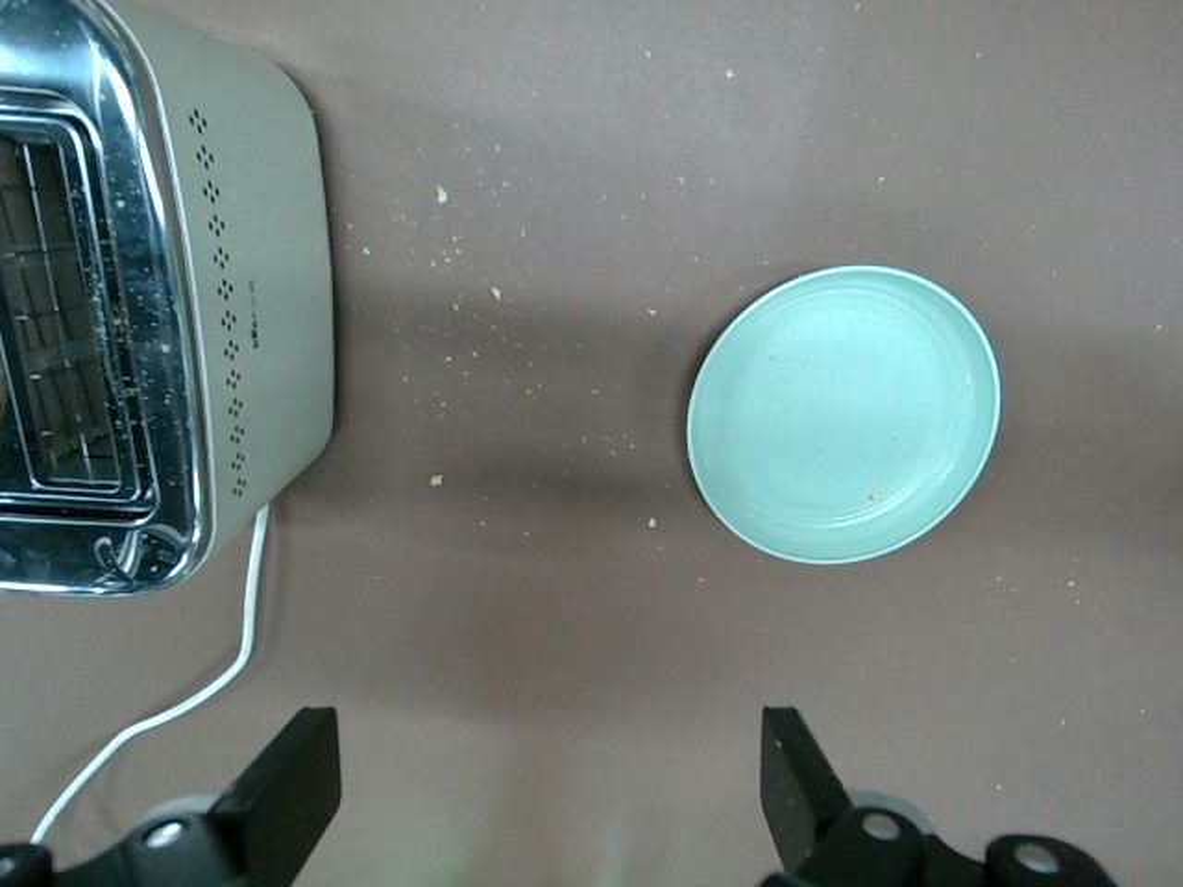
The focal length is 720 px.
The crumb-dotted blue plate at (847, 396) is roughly 202 mm across.
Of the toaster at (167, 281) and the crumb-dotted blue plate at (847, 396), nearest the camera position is the toaster.
